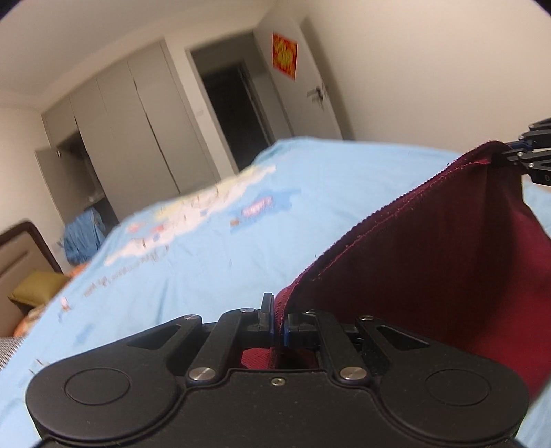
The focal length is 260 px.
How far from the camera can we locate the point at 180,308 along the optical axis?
19.50 inches

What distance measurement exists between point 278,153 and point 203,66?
2.99 meters

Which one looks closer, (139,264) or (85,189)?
(139,264)

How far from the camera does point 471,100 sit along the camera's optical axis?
1.12m

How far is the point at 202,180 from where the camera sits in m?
2.84

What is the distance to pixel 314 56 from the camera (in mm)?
2332

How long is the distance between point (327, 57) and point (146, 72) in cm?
203.7

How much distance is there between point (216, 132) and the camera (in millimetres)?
2703

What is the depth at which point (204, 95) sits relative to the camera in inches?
99.16

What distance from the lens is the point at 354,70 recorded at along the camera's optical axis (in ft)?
6.43

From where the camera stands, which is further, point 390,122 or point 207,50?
point 207,50

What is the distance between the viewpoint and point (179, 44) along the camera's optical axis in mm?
2199

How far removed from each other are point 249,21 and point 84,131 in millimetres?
2387

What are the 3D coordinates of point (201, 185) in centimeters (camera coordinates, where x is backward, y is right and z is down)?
(-285.8, -94.4, -61.7)

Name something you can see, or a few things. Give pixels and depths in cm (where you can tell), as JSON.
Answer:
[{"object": "light blue printed bed sheet", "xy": [214, 248], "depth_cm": 71.1}, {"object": "dark red fuzzy knit cloth", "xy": [447, 275]}]

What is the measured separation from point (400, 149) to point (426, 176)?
0.23m

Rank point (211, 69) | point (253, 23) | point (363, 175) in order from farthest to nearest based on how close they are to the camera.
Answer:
point (211, 69) > point (253, 23) > point (363, 175)

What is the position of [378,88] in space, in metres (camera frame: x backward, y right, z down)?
(-1.837, 0.827, -1.289)
